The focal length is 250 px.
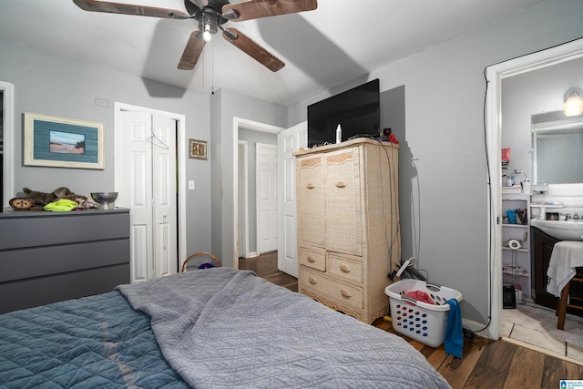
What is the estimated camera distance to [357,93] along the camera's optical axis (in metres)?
2.48

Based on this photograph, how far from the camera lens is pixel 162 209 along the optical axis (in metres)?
2.97

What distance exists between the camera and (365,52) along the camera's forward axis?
7.79ft

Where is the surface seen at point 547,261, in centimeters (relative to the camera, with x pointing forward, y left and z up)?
(239, -249, -65)

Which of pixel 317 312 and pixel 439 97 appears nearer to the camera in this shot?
pixel 317 312

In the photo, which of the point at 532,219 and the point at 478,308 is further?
the point at 532,219

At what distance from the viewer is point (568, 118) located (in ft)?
8.77

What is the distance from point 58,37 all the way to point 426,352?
3934mm

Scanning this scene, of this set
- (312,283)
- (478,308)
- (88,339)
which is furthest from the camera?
(312,283)

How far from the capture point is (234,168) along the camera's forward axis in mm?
3264

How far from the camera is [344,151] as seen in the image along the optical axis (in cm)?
224

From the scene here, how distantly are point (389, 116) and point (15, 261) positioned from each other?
11.1ft

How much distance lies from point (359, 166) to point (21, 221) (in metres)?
2.64

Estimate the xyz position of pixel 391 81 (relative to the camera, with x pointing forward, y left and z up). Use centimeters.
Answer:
(256, -103, 117)

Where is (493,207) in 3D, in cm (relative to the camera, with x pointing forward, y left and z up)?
(193, -158, -10)

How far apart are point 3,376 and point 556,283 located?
3.42 m

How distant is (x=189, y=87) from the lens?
3174 mm

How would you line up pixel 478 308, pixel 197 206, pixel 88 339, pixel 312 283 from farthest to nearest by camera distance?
pixel 197 206 → pixel 312 283 → pixel 478 308 → pixel 88 339

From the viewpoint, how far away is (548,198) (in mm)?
2736

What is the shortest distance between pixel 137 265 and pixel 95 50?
7.23 ft

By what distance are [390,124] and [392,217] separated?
3.19 ft

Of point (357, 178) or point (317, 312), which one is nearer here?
point (317, 312)

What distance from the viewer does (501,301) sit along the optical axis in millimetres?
1921
